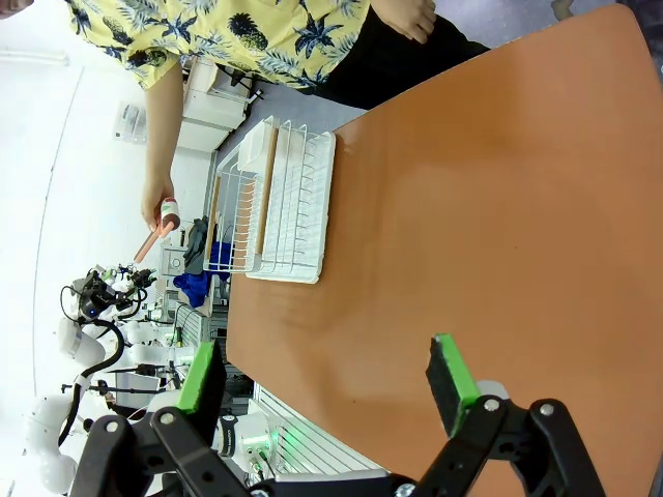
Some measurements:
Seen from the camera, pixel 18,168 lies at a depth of 3157 mm.
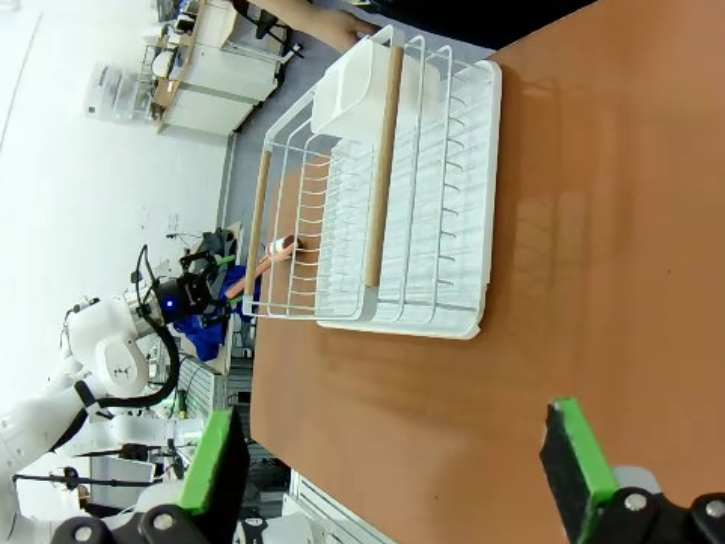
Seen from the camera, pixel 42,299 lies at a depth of 3809 mm.
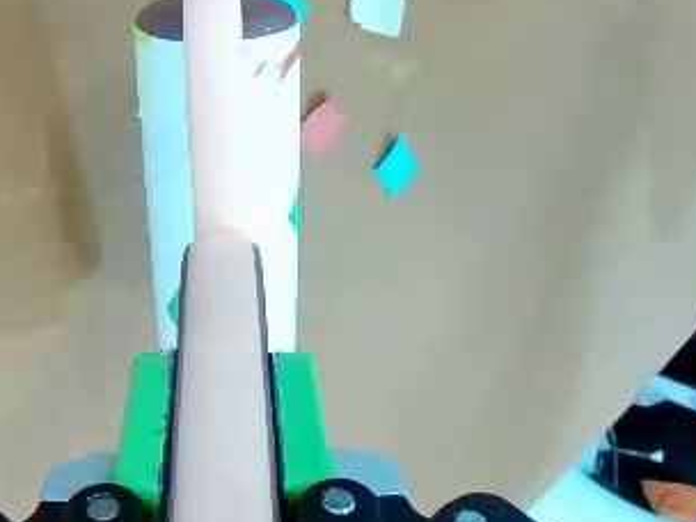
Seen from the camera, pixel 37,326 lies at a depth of 246 mm.
